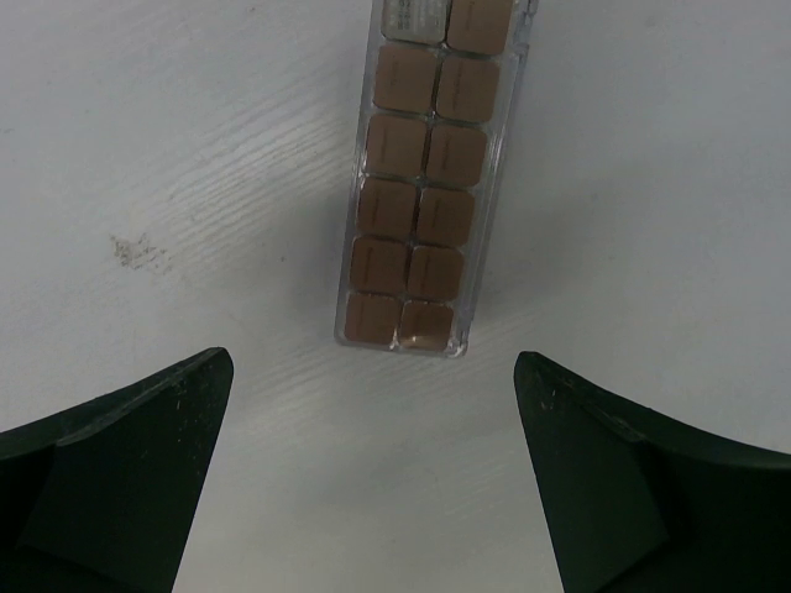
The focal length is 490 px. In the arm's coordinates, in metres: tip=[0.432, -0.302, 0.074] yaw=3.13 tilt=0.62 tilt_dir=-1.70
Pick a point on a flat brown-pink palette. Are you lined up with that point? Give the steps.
Flat brown-pink palette: at (427, 185)
Spot straight below the gripper: (368, 325)
Error right in the picture ≈ 0.020 m
Error up in the picture ≈ 0.051 m
Picture right, in the arm's axes = (cos(yaw), sin(yaw)) = (cos(3.13), sin(3.13)) = (-1.000, 0.012)
Picture up, in the arm's axes = (-sin(yaw), cos(yaw)) = (-0.012, -1.000)
Move = error right × picture right + error up × picture up = 0.020 × (-1.000, 0.012) + 0.051 × (-0.012, -1.000) = (-0.021, -0.051) m
Goal = tip + move = (0.432, -0.302) + (-0.021, -0.051) = (0.411, -0.353) m
Length of the move = √((-0.021)² + (-0.051)²) = 0.055 m
Lined up (within 0.02 m)? 0.055 ≥ 0.02, so no
